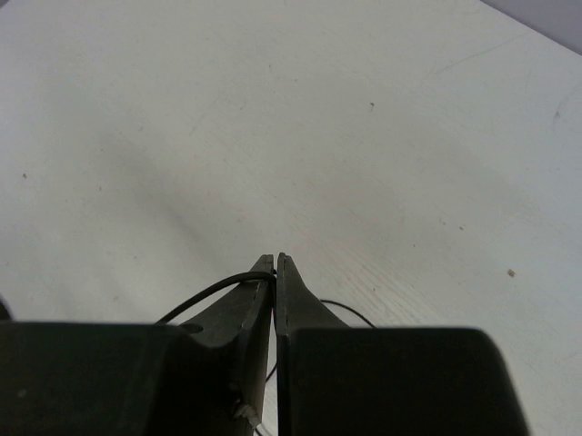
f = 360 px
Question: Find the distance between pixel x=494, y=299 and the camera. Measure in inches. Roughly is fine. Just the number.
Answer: 12

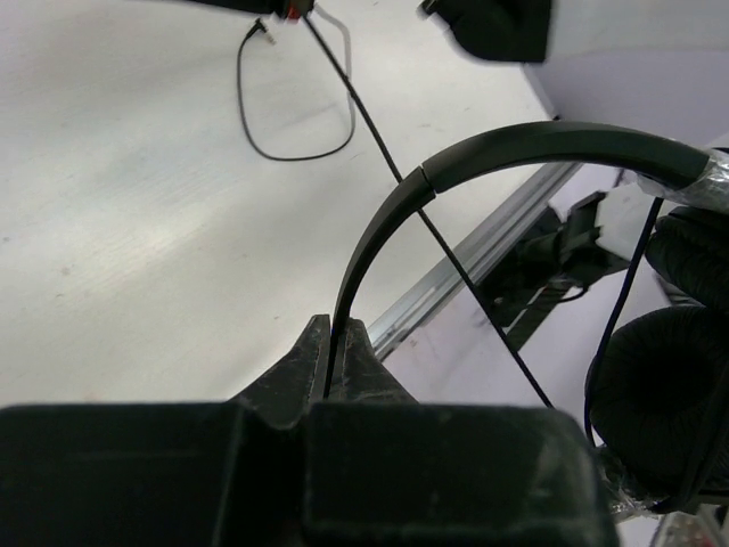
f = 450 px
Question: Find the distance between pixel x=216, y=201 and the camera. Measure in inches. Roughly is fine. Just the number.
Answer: 16

